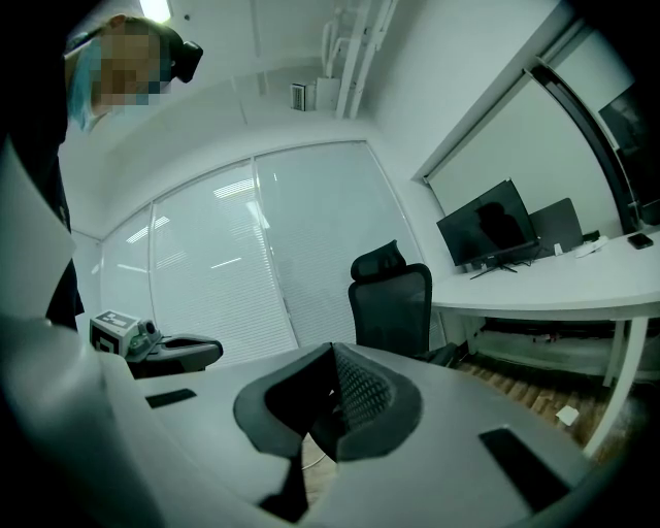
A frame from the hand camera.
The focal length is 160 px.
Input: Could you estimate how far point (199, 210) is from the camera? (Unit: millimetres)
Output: 1098 mm.
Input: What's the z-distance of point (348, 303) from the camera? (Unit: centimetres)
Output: 112.1 cm.
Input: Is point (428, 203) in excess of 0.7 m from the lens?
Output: Yep.
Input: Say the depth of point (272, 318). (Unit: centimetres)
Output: 103.4 cm.
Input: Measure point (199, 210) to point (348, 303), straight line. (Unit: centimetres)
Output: 150.0 cm.
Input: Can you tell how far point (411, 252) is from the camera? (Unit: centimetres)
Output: 127.2 cm.
